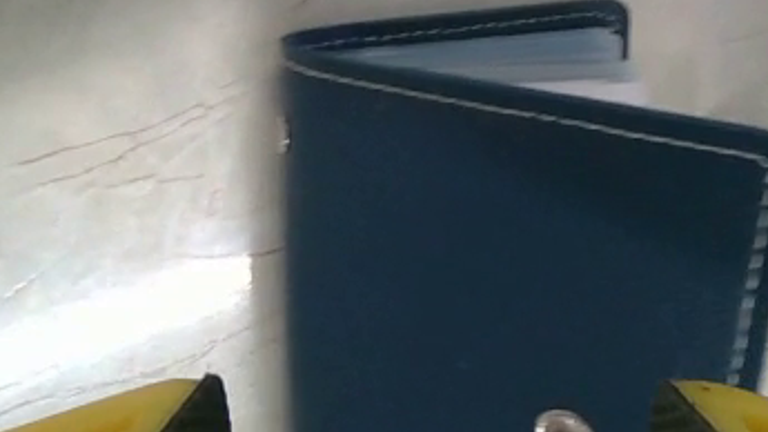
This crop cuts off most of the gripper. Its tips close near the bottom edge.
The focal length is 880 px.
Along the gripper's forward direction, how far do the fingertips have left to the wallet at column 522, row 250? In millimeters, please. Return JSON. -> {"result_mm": 39}
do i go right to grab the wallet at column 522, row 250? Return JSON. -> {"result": true}
